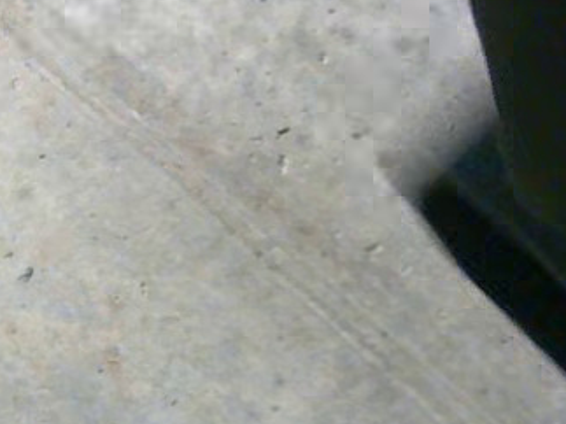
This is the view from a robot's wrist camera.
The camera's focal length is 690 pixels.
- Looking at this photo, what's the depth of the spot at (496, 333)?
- 51.3 cm.
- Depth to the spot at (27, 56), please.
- 52.9 cm.
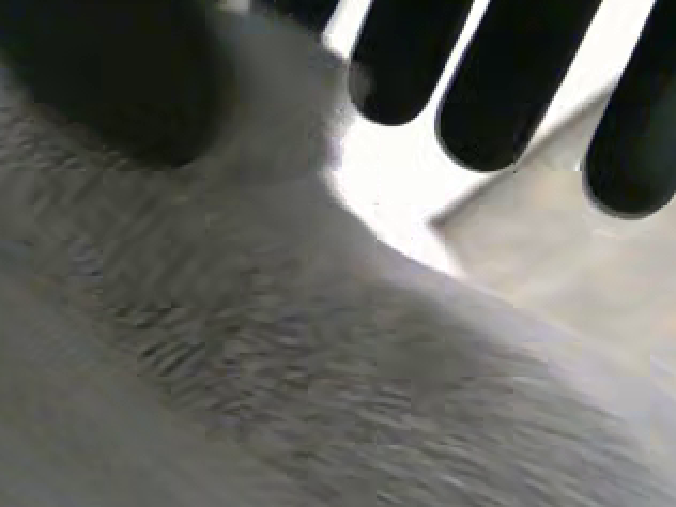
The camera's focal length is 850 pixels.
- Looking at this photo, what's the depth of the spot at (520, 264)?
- 79.4 cm.
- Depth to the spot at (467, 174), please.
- 84.4 cm.
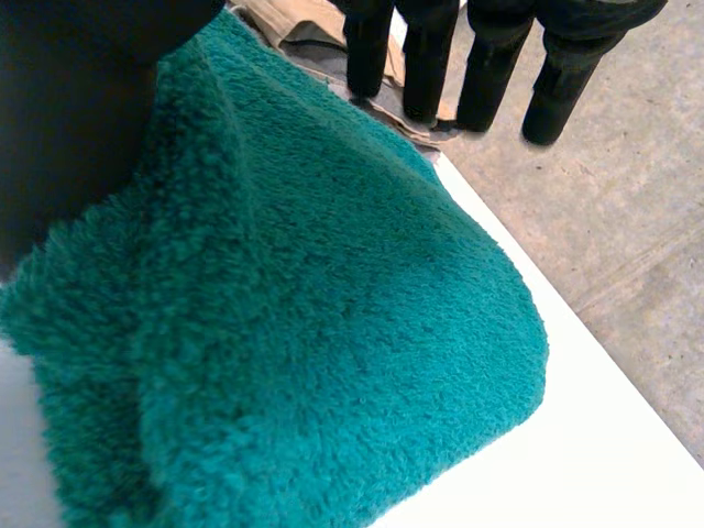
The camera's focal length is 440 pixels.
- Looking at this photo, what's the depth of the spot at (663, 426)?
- 50.7 cm.
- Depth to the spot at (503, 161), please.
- 72.7 cm.
